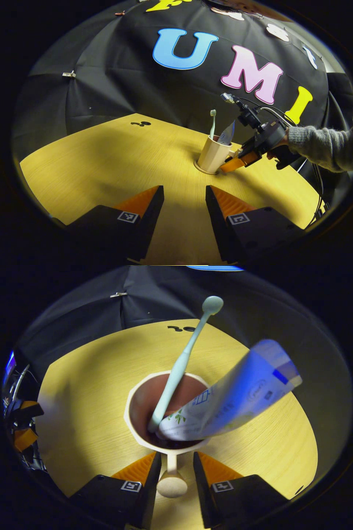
(1) Is it the case that the point at <234, 134> is closer to the camera than the cup at <212, 154>? Reply YES or NO.
Solution: NO
(2) How far off is the bare desk at <106, 165> from whoever took this picture? Round it.
Solution: 0.24 meters
(3) Camera-wise, the point at <116, 179> or the point at <111, 205>, which is closer?
Solution: the point at <111, 205>
(4) how far away is the point at <173, 212> from the camera in this shot
Round it.
Solution: 0.17 meters
(5) Between the cup at <212, 154> and the point at <164, 128>, how far is it? Round it.
Solution: 0.35 meters
(6) Compare the depth of the point at <164, 128> and the point at <90, 166>. Which is farther?
Solution: the point at <164, 128>
(7) what depth is the point at <144, 108> at
Round it.
Solution: 0.70 meters
